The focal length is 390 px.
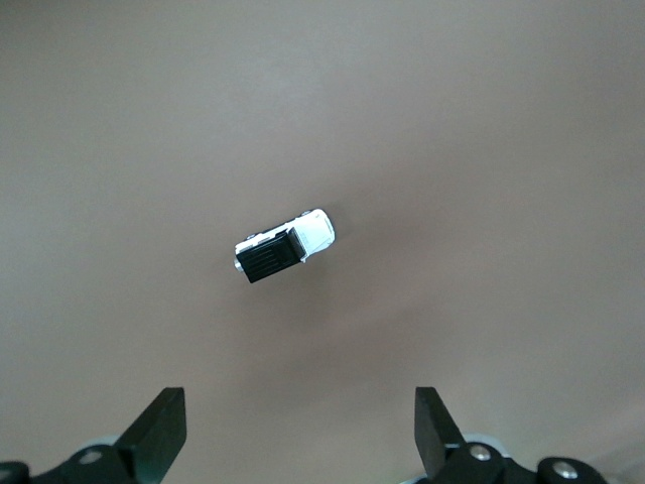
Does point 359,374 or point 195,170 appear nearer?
point 195,170

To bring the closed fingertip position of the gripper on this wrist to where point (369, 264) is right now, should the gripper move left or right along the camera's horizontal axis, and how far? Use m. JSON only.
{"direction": "right", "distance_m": 0.071}

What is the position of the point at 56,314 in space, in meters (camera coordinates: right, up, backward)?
(-0.376, -0.095, -0.542)

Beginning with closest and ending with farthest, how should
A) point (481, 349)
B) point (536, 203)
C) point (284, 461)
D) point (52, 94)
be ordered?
point (52, 94) → point (536, 203) → point (481, 349) → point (284, 461)

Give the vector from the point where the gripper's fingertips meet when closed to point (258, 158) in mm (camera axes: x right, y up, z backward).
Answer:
(-75, 174, -333)

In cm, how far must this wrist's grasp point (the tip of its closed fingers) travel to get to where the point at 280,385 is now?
45.3

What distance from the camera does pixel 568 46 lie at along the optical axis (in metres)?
0.48

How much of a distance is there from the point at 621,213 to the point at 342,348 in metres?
0.43

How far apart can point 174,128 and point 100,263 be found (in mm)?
211

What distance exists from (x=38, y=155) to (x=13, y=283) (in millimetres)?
183

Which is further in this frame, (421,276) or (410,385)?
(410,385)

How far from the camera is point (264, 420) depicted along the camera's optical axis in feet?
1.98

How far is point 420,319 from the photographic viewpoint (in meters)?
0.57

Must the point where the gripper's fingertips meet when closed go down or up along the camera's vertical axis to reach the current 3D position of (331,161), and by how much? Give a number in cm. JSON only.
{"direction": "up", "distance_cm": 17.1}

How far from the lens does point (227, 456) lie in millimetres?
619

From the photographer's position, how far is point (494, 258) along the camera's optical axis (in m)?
0.55

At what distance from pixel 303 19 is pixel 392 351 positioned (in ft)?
1.50

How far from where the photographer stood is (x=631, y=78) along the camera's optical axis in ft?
1.61

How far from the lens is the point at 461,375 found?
598mm

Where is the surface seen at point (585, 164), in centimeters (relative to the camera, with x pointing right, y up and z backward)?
(34.7, 10.9, -51.7)

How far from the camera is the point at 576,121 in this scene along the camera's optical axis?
1.645 feet

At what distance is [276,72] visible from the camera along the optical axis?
0.47 meters

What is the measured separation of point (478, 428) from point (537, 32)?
0.57 m

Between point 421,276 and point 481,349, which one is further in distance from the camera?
point 481,349

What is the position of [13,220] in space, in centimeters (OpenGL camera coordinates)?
(-40.6, 3.4, -50.4)

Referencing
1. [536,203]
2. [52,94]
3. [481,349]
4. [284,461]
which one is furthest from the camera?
[284,461]
